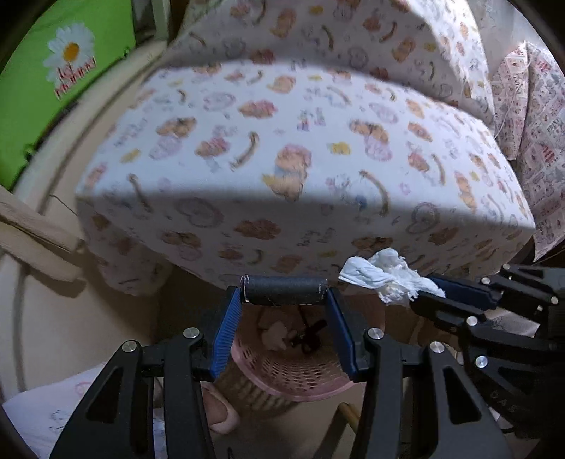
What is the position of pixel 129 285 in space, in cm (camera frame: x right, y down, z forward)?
(-22.4, 7.3, 25.7)

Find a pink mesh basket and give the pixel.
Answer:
[293, 383]

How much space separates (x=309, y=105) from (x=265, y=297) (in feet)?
0.556

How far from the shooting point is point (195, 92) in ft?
0.594

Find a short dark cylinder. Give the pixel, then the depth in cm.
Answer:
(284,288), 11.7 cm

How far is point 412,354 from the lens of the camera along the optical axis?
63 mm

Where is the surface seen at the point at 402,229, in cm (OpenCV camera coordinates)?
(9.7, -0.5, 15.5)

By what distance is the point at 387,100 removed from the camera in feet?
0.658

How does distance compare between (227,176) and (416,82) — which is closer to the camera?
(227,176)

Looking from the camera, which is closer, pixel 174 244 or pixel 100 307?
pixel 174 244

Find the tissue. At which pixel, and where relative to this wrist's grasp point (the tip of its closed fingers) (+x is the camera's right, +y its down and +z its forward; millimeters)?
[381, 275], offset (63, -9, -6)

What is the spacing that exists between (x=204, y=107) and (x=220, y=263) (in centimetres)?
15.8

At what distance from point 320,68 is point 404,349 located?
307mm

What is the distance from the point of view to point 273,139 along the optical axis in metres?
0.150

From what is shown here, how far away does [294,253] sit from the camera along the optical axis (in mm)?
199

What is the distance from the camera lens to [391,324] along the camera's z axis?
49.5cm

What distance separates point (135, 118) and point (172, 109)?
0.045m

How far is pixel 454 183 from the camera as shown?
0.495 feet

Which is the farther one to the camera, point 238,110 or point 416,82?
point 416,82

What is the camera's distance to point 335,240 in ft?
0.574
